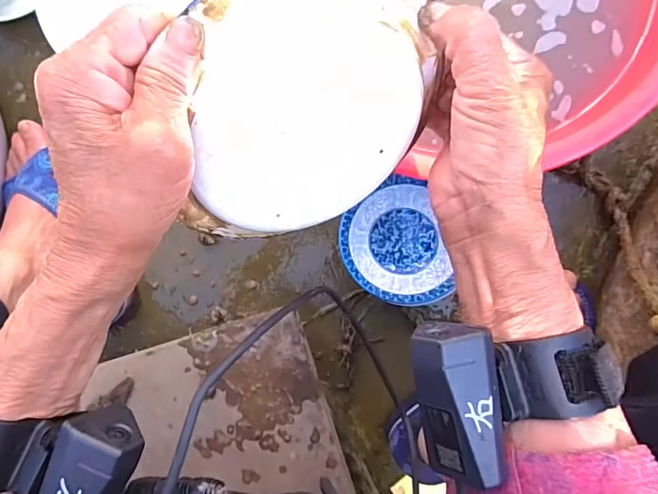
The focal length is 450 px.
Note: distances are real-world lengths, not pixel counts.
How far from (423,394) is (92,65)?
19.6cm

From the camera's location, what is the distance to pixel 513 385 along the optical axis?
0.225m

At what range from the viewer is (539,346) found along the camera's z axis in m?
0.223

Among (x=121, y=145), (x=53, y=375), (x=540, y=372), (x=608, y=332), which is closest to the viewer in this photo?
(x=121, y=145)

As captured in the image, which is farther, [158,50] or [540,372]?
[540,372]

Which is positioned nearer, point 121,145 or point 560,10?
point 121,145

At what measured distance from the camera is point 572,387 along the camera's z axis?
0.711ft

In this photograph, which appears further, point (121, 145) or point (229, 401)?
point (229, 401)

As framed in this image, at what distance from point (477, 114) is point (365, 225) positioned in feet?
0.764

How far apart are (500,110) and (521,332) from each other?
10.4 centimetres

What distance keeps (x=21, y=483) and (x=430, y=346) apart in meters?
0.192

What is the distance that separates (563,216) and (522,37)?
0.177 m

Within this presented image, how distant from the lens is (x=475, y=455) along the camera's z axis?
21.0cm

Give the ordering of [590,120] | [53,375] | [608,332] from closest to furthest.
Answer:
[53,375] < [590,120] < [608,332]

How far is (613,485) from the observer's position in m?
0.209

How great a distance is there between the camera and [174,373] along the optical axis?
398 mm

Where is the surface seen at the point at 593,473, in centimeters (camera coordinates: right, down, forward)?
(11.0, 9.6, 21.2)

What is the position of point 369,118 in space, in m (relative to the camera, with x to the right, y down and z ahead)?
(0.019, -0.067, 0.235)

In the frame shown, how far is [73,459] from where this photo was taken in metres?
0.184

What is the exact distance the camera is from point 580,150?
1.217 ft

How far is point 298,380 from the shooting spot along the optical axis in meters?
0.396

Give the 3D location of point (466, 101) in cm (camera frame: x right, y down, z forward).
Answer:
(6.2, -6.8, 21.5)

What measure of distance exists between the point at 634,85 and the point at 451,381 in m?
0.311
